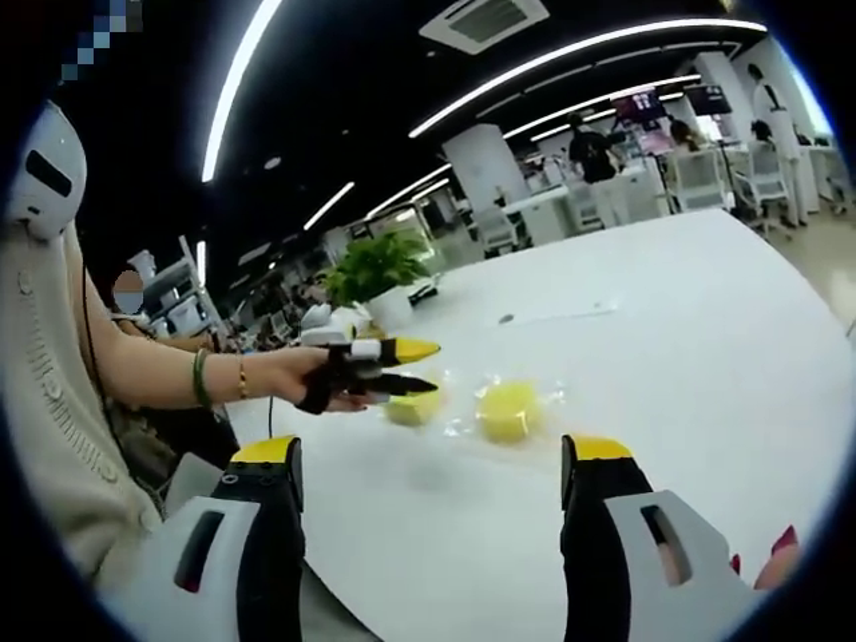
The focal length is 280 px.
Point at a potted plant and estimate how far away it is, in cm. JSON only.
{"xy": [376, 266], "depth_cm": 87.7}
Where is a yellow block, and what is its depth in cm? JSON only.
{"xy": [510, 413], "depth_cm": 30.8}
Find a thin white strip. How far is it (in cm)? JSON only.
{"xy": [313, 221], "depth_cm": 535.2}
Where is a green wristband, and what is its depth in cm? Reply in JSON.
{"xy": [201, 391], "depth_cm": 25.0}
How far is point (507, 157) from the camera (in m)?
5.107
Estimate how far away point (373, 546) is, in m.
0.241
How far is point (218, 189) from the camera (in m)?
2.703
